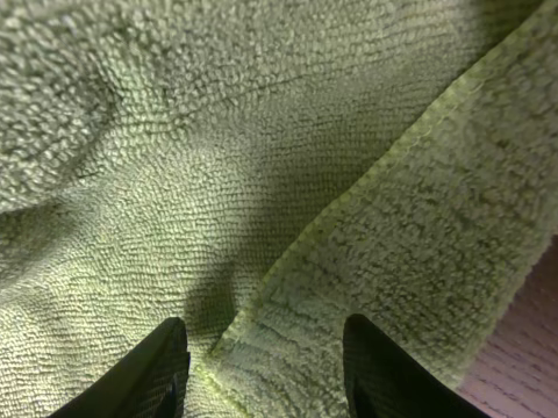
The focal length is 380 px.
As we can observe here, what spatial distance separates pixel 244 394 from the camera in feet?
0.343

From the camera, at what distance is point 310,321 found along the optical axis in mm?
95

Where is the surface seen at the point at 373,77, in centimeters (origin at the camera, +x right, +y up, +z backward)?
(1.9, 2.7, -7.9)

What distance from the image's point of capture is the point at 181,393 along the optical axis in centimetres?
8.9

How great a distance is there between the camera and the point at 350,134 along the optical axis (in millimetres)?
83

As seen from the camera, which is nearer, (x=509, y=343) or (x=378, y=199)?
(x=378, y=199)

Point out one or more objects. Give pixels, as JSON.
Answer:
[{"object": "cloth", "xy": [123, 174]}]

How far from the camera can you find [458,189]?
0.279ft

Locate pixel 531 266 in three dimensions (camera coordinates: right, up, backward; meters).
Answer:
(0.060, -0.014, -0.092)

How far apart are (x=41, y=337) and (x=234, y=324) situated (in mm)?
54

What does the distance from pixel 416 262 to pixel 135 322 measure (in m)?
0.073

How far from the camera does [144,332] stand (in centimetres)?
9.9

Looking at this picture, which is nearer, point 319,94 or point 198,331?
point 319,94

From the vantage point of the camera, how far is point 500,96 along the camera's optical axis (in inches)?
3.10

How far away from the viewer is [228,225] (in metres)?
0.087

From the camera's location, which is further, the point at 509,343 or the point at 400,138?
the point at 509,343

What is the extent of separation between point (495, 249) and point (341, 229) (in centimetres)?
3.6

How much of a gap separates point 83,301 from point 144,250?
0.025 m
